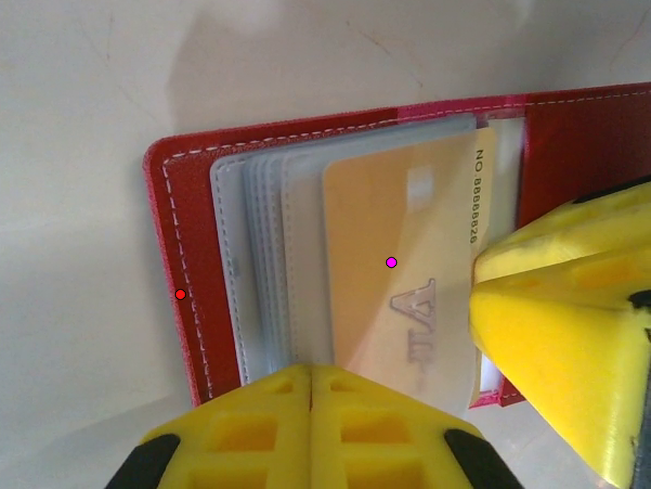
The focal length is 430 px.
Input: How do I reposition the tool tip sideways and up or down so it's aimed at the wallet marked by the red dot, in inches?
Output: 1 inch left, then 1 inch up
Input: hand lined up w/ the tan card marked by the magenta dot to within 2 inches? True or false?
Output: true
